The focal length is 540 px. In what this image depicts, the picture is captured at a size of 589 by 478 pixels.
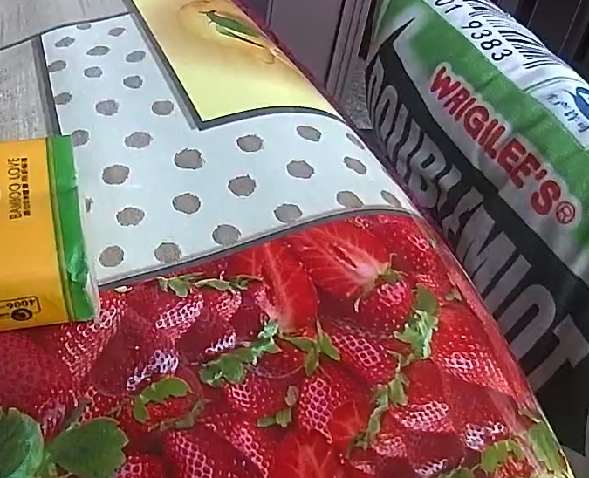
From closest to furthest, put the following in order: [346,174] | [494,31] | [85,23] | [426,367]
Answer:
[426,367] → [346,174] → [85,23] → [494,31]

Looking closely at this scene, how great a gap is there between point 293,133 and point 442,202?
26.7 centimetres

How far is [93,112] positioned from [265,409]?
0.418ft

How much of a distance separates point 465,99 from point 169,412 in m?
0.357

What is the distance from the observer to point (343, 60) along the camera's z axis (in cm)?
108.5

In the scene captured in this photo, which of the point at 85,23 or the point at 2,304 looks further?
the point at 85,23

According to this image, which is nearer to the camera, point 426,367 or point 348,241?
point 426,367

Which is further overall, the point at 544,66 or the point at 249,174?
the point at 544,66

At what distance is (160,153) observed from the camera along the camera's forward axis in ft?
0.574

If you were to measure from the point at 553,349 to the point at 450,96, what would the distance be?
0.211m

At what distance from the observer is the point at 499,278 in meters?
0.353

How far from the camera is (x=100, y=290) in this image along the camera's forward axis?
0.456ft

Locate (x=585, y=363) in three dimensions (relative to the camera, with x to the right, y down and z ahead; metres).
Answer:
(0.174, 0.064, 0.278)

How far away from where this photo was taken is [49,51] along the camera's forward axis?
0.213m

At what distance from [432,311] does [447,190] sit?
0.291 metres

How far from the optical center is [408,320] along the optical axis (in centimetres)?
14.2

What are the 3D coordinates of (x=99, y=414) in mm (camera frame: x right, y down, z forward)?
(-45, 40, 114)

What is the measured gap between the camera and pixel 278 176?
0.171 meters

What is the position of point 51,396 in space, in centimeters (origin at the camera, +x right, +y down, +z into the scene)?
(-5.8, 3.7, 11.5)

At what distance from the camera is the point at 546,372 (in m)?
0.306

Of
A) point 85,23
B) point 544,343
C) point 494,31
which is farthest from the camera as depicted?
point 494,31

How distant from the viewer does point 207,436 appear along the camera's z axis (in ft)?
0.374
